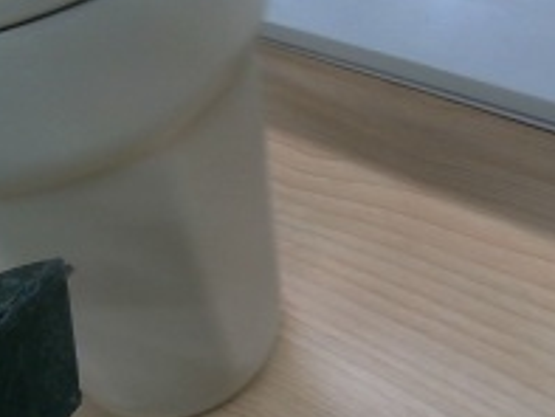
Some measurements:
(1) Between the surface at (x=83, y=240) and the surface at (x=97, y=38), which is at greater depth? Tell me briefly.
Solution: It would be the surface at (x=83, y=240).
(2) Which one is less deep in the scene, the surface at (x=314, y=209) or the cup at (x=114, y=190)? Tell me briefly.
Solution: the cup at (x=114, y=190)
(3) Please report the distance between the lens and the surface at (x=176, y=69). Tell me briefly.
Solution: 9.8 cm from the camera.
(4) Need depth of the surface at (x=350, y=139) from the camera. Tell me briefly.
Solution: Depth: 25.6 cm.
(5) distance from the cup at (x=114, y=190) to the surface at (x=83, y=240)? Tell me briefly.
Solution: That's roughly 1.4 cm.
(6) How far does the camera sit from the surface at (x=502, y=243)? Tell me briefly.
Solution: About 20.9 cm.
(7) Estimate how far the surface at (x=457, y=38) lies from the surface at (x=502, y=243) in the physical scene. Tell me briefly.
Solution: Around 10.6 cm, point to point.
